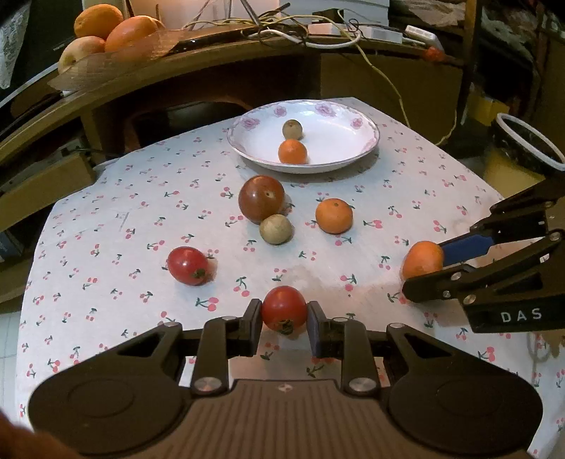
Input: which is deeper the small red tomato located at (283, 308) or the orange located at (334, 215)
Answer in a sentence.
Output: Between the small red tomato located at (283, 308) and the orange located at (334, 215), the object deeper in the scene is the orange.
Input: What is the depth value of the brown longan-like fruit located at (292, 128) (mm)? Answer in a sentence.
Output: The brown longan-like fruit located at (292, 128) sits 309 millimetres from the camera.
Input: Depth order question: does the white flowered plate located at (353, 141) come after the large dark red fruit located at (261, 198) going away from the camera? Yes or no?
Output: Yes
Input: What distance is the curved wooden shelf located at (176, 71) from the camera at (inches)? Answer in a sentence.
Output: The curved wooden shelf located at (176, 71) appears at a camera distance of 11.8 inches.
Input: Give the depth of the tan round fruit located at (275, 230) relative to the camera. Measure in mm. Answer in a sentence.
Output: The range from the camera to the tan round fruit located at (275, 230) is 212 millimetres.
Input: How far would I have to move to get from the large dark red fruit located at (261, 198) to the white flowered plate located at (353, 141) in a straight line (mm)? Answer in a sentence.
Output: The actual distance between the large dark red fruit located at (261, 198) and the white flowered plate located at (353, 141) is close to 172 millimetres.
